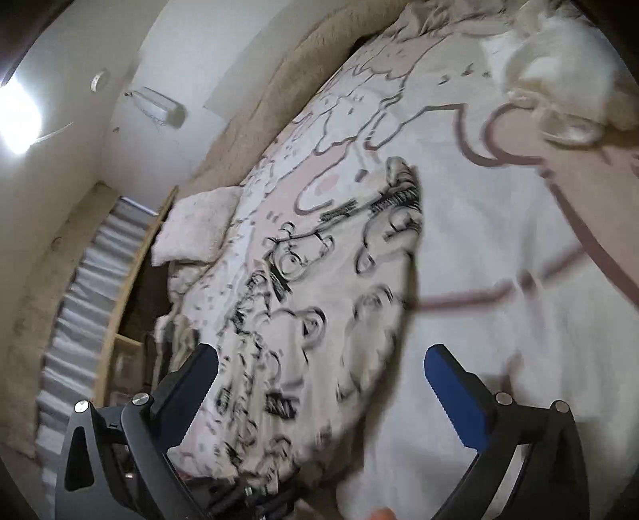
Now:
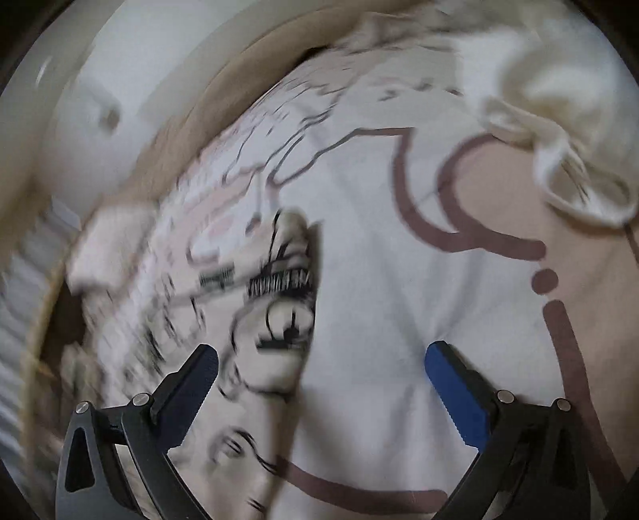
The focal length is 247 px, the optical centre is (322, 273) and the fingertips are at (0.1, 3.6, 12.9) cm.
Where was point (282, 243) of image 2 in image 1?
[396, 175]
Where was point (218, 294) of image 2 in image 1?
[343, 221]
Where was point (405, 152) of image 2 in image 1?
[462, 119]
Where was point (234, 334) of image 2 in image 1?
[366, 237]
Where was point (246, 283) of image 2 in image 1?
[368, 207]
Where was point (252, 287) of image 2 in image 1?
[374, 208]
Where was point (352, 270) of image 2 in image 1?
[440, 185]
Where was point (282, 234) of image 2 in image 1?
[395, 170]
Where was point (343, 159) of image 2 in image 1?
[421, 126]
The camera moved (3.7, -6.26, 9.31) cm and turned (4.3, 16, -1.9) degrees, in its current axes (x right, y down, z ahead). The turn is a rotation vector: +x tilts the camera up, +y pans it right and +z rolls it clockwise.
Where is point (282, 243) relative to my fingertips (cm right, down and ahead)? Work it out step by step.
In image 1: (396, 175)
Lens distortion: too large to triangulate
Depth by eye ~ 15.9 cm
Right of the camera = (x - centre x) * depth / focal length = (282 - 322) * 15.9 / 247 = -2.6 cm
Down from the camera = (y - centre y) * depth / focal length = (243 - 273) * 15.9 / 247 = -1.9 cm
From the fingertips = (right, down, depth) - fingertips = (-2.6, -1.9, 15.9) - (0.1, 3.6, 12.9) = (-2.7, -5.5, 3.0) cm
Would closing now pinch that exact spot? no
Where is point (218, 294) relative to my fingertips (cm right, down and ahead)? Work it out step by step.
In image 1: (343, 221)
Lens distortion: too large to triangulate
Depth by eye ~ 21.5 cm
Right of the camera ~ -9.7 cm
Down from the camera ~ 1.9 cm
From the fingertips = (right, down, depth) - fingertips = (-9.7, 1.9, 21.5) - (0.1, 3.6, 12.9) = (-9.8, -1.7, 8.6) cm
Would closing now pinch that exact spot? no
